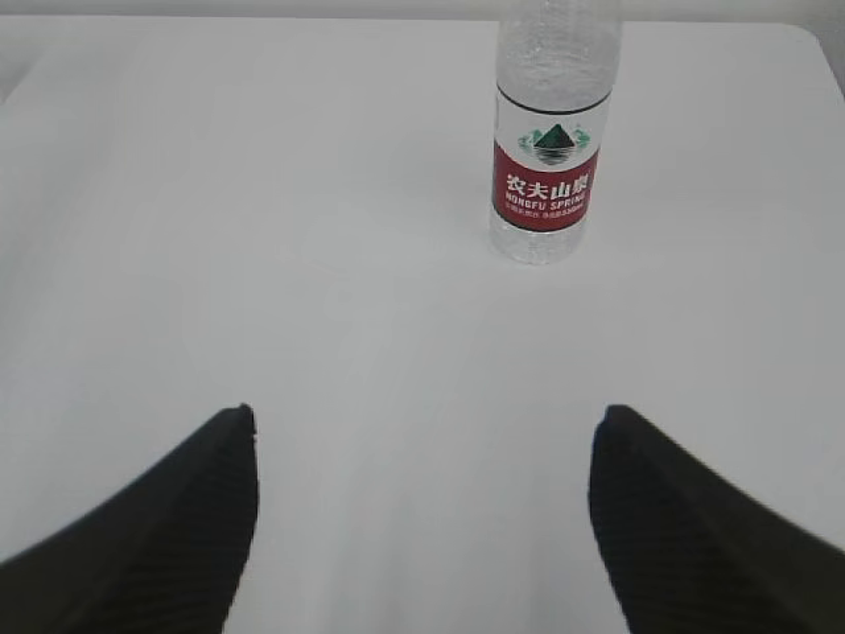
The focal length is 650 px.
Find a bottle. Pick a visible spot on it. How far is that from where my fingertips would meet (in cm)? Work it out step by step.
Where the fingertips would meet: at (419, 427), depth ≈ 12.1 cm
Bottle: at (559, 45), depth ≈ 32.1 cm
Ahead = object depth - fingertip depth = 32.1 - 12.1 = 20.0 cm
Right of the fingertips ≈ 6.7 cm
Down from the fingertips ≈ -14.7 cm
Straight-line distance = √(ahead² + right² + down²) = √(20.0² + 6.7² + (-14.7)²) = 25.7 cm
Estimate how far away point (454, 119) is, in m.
0.539
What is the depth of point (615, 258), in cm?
43.8
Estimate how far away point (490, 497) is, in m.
0.340
